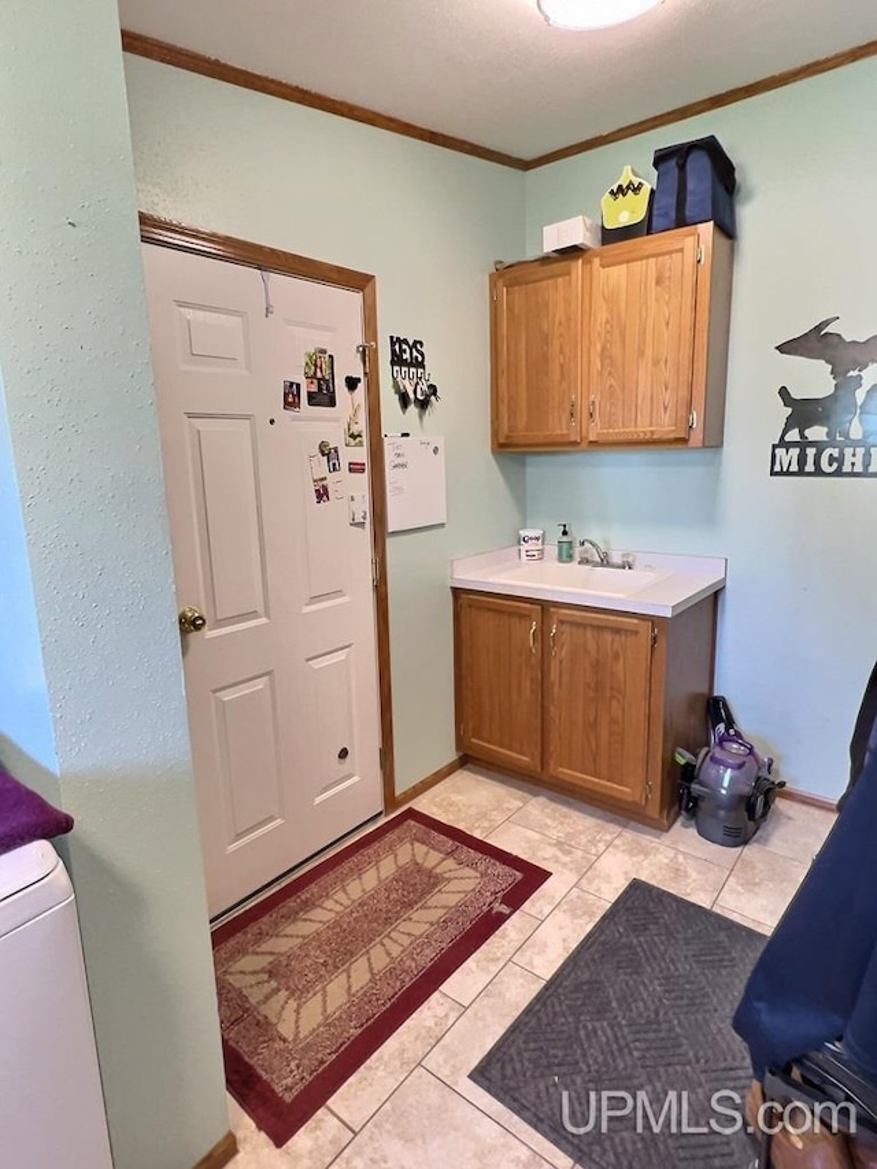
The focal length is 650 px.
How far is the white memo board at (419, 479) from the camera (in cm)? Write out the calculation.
Edges: (411, 436), (415, 531)
Real span ≈ 37.7 cm
Span in pixels = √((415 - 411)² + (531 - 436)²) = 95 px
Distance from the camera = focal length × real span / span in pixels = 650 × 37.7 / 95 = 257.9 cm
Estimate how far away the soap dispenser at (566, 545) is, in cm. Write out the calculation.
Edges: (565, 523), (565, 563)
Real span ≈ 19.1 cm
Span in pixels = 563 - 523 = 40 px
Distance from the camera = focal length × real span / span in pixels = 650 × 19.1 / 40 = 310.4 cm
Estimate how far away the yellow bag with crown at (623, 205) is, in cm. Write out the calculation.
Edges: (630, 166), (619, 241)
Real span ≈ 28.7 cm
Span in pixels = √((630 - 619)² + (241 - 166)²) = 76 px
Distance from the camera = focal length × real span / span in pixels = 650 × 28.7 / 76 = 245.5 cm
